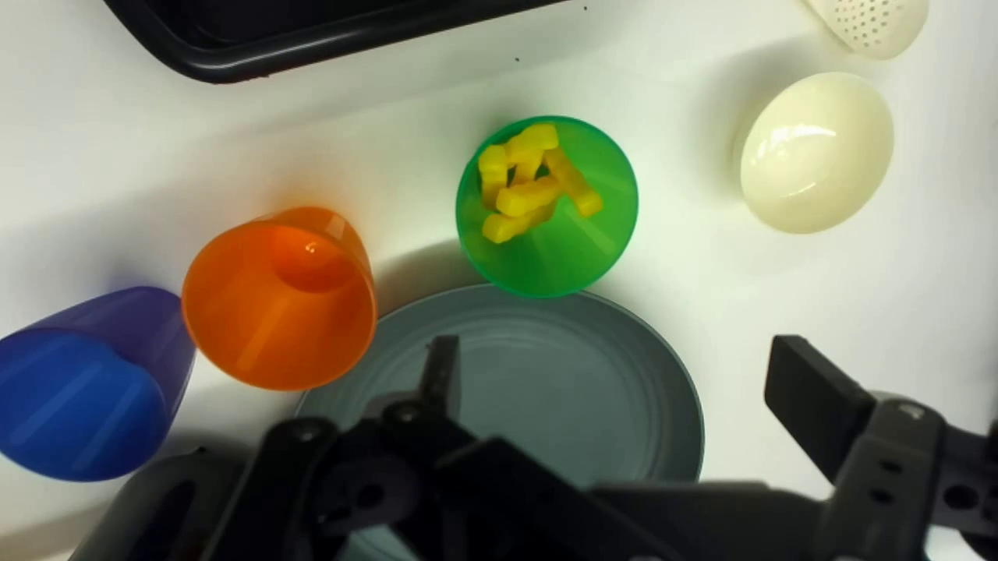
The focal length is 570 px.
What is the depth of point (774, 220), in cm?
31.6
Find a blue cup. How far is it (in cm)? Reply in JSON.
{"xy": [79, 397], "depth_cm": 29.3}
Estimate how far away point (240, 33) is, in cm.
27.1
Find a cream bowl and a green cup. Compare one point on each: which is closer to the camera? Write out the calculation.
Cream bowl: pixel (815, 157), depth ≈ 31.7 cm
Green cup: pixel (592, 249), depth ≈ 26.4 cm
Comparison: 26.4 < 31.7
Closer to the camera: green cup
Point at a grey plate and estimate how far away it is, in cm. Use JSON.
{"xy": [577, 389], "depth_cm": 37.1}
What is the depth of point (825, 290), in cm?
36.5
